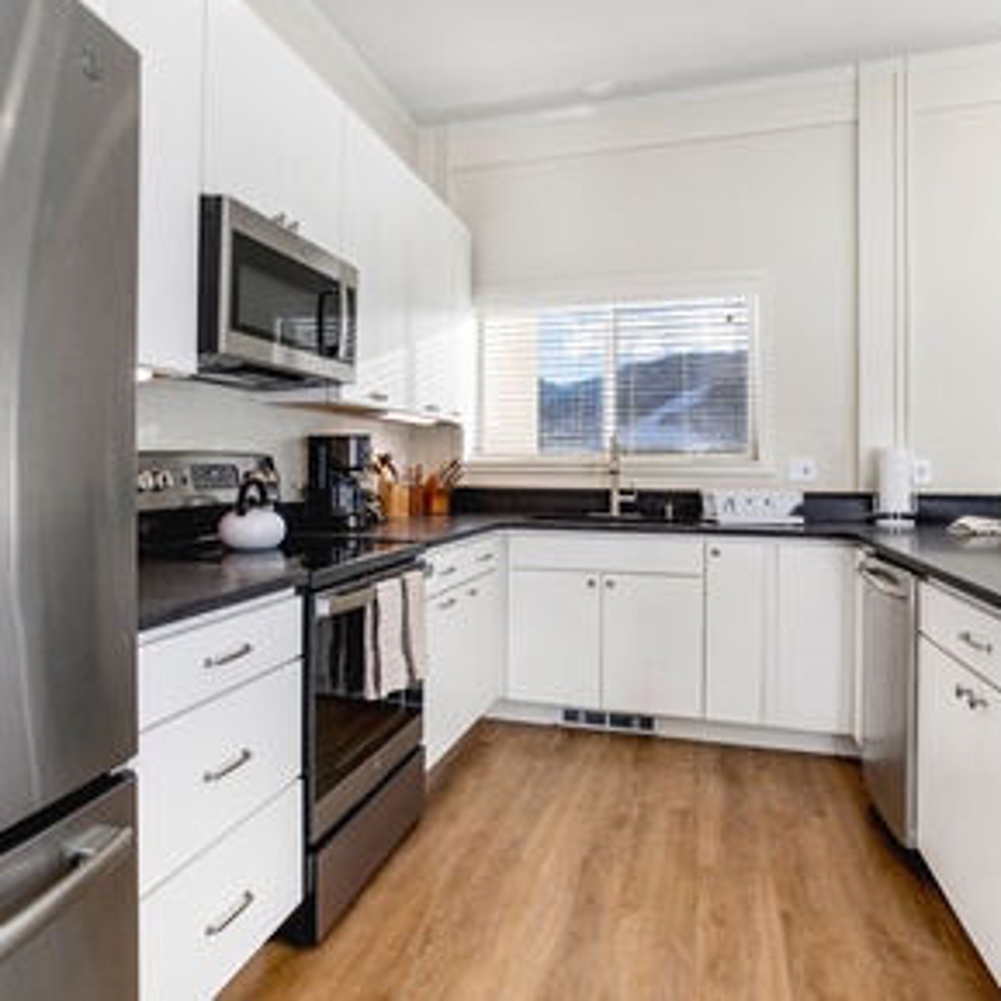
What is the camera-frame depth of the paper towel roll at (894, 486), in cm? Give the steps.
Opposite edges: (894, 446), (894, 517)
Actual size parallel to the image plane ~ 29.3 cm
Size in pixels = 517 - 446 = 71 px
Focal length ~ 780 px
Distance from the camera = focal length * actual size / size in pixels = 780 * 29.3 / 71 = 321.9 cm
